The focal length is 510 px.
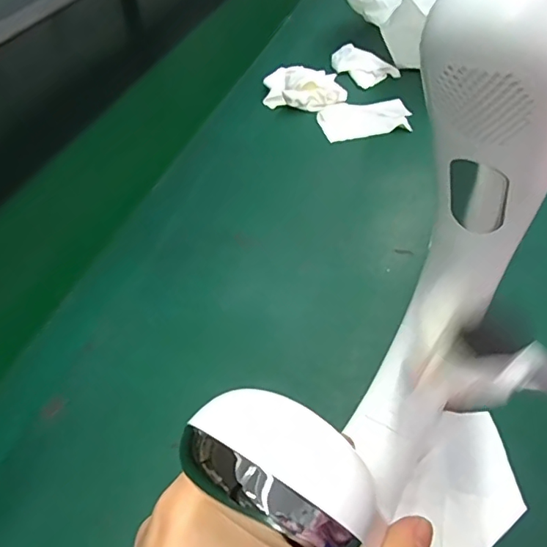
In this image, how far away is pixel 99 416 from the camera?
30.4cm

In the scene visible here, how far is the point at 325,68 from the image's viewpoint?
61.9cm

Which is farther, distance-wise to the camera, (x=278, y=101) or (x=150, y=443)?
(x=278, y=101)

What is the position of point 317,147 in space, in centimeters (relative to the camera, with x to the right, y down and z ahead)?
(4.4, -12.8, 51.3)

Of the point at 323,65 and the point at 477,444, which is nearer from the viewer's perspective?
the point at 477,444

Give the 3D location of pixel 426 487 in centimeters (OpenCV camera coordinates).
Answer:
(8.1, 11.4, 26.9)

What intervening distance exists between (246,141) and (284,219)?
0.430 feet

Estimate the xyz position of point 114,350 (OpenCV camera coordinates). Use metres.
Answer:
(-0.105, 0.051, 0.333)

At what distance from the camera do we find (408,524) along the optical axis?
0.555 feet

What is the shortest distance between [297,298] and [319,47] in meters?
0.442

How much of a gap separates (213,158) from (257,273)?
166mm

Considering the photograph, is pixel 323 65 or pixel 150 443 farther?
pixel 323 65

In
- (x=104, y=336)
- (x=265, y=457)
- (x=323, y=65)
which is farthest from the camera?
(x=323, y=65)

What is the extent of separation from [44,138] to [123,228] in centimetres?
170.8

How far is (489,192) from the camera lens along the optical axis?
0.231m

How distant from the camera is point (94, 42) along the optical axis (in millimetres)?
1817

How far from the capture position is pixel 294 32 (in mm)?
676

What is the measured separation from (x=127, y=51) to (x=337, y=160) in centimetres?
166.6

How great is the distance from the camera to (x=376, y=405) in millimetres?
284

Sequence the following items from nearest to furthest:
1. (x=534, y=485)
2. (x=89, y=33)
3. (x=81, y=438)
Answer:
(x=534, y=485)
(x=81, y=438)
(x=89, y=33)

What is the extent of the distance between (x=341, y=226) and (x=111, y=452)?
24.6 cm

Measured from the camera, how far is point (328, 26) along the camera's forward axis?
730mm

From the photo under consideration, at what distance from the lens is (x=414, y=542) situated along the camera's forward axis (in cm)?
16.4
